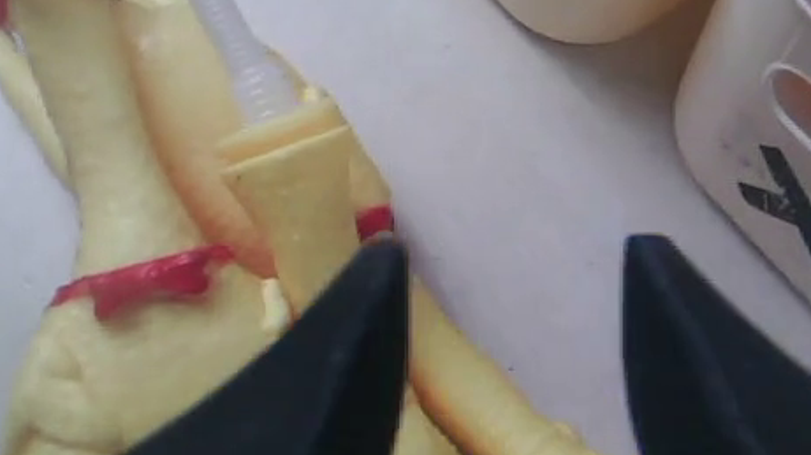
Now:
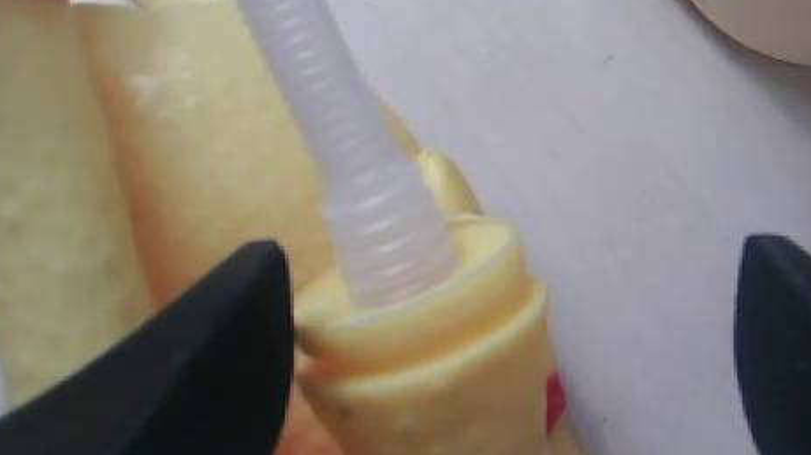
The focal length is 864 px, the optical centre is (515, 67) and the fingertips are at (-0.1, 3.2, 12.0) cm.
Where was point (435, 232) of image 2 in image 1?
[289, 97]
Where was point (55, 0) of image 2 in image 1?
out of view
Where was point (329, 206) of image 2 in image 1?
[233, 83]
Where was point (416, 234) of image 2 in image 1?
[275, 95]
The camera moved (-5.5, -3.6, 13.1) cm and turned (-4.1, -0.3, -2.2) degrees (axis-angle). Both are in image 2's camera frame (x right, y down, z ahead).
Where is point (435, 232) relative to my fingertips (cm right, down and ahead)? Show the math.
Match in image 1: (289, 97)
Lens distortion: small
Without the rotation = (289, 97) rotated by (4.1, 0.3, 2.2) degrees = (294, 27)
Shift in y = 27 - 232 = -205 px
Pixels from centre = 27 - 67 = -40 px
Depth = (focal length * move down - pixels from centre * move ahead) / shift = (864 * (-3.6) - (-40) * 13.1) / (-205) = (-3110.4 - (-524)) / (-205) = -2586.4 / (-205) = 12.6 cm
Right of the camera = (x - centre x) * depth / focal length = (435 - 515) * 12.6 / 864 = -1.2 cm
Down from the camera = (y - centre y) * depth / focal length = (232 - 67) * 12.6 / 864 = 2.4 cm
Offset = (right, down, depth) - fingertips = (-1.2, 2.4, 12.6) - (-0.1, 3.2, 12.0) = (-1.1, -0.8, 0.6) cm
Between the fingers? maybe
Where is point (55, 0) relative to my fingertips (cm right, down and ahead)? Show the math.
Match in image 1: out of view, so can't triangulate
Depth by eye: about 13.0 cm
Right of the camera = (x - centre x) * depth / focal length = (55 - 515) * 13.0 / 864 = -6.9 cm
Down from the camera = (y - centre y) * depth / focal length = (0 - 67) * 13.0 / 864 = -1.0 cm
Offset = (right, down, depth) - fingertips = (-6.9, -1.0, 13.0) - (-0.1, 3.2, 12.0) = (-6.8, -4.2, 1.0) cm
Between the fingers? no
